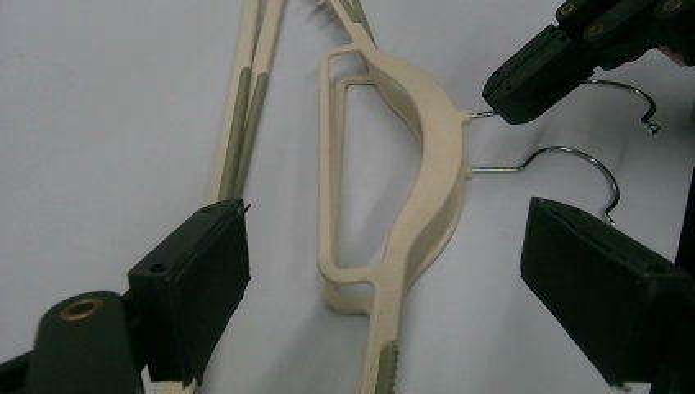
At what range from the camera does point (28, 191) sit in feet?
0.607

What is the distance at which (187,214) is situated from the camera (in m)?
0.178

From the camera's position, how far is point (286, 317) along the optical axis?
0.150 meters

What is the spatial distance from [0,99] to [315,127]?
0.661 ft

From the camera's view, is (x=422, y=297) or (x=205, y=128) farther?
(x=205, y=128)

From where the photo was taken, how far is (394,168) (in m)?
0.195

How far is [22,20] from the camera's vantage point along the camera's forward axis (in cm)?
27.4

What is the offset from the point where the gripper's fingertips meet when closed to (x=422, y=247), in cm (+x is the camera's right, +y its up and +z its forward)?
(2.4, -1.5, 4.7)

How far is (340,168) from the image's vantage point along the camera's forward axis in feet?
0.638

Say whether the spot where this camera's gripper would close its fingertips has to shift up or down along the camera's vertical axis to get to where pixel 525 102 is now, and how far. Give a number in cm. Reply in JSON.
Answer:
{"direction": "up", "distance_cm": 5.0}

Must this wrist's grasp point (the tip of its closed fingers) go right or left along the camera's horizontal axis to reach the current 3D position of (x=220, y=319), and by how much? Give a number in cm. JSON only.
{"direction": "left", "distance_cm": 3.9}

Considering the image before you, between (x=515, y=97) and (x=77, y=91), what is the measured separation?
0.857 ft

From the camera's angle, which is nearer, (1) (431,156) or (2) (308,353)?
(2) (308,353)

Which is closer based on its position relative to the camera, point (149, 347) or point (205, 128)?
point (149, 347)

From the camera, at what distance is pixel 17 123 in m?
0.213

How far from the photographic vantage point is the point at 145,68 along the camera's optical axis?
0.797ft

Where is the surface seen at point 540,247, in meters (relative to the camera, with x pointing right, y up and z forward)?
(0.048, -0.013, 0.089)

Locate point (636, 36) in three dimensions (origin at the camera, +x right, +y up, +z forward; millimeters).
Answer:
(108, 60, 132)

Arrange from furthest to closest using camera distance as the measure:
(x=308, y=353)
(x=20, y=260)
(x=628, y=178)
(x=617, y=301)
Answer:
(x=628, y=178), (x=20, y=260), (x=308, y=353), (x=617, y=301)

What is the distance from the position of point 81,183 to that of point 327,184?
13.1cm

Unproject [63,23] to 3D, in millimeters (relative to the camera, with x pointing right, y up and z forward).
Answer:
(-219, 133, 271)

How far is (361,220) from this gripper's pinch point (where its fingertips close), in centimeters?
6.3

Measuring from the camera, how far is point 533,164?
19.6 cm

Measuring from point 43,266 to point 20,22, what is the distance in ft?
0.748

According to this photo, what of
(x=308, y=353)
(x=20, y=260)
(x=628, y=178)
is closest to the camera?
(x=308, y=353)

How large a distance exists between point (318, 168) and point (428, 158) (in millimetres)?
60

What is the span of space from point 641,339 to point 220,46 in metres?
0.277
